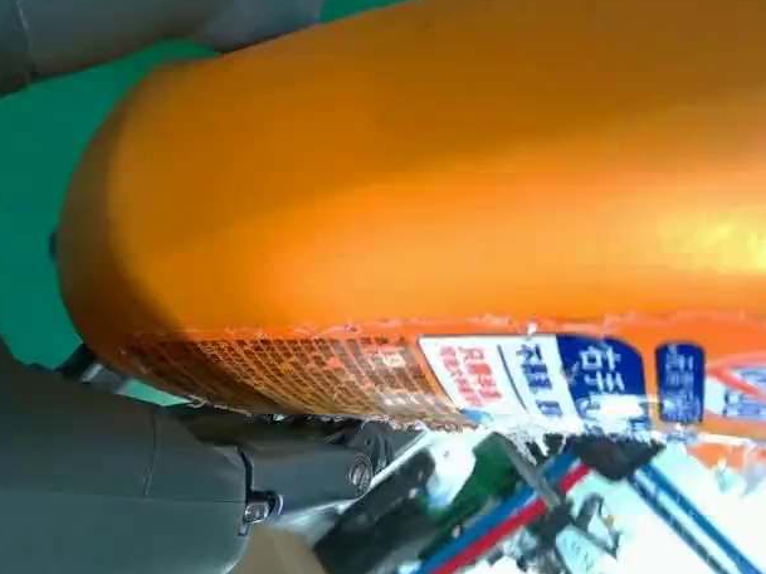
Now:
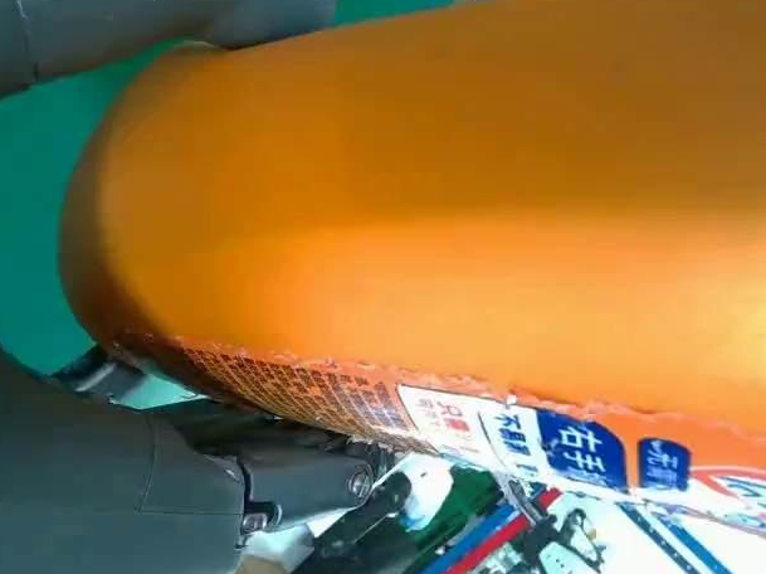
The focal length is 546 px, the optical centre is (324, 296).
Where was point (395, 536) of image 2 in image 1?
[414, 516]
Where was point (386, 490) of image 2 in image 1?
[409, 468]
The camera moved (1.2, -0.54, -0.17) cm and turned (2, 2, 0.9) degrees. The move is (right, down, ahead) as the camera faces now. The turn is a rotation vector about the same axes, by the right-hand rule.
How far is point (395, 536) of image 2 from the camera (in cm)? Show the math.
In image 1: (414, 516)
Lens distortion: small
Corrected for the turn = (414, 516) rotated by (-2, -2, -0.9) degrees = (399, 536)
Parallax in x = 399 - 395 = 4 px, too small to triangulate
Depth by eye ≈ 104.9 cm
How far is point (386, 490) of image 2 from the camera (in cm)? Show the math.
In image 1: (409, 468)
Lens distortion: small
Corrected for the turn = (409, 468) rotated by (-2, -2, -0.9) degrees = (393, 487)
Parallax in x = 393 - 386 = 7 px, too small to triangulate
Depth by eye ≈ 88.8 cm
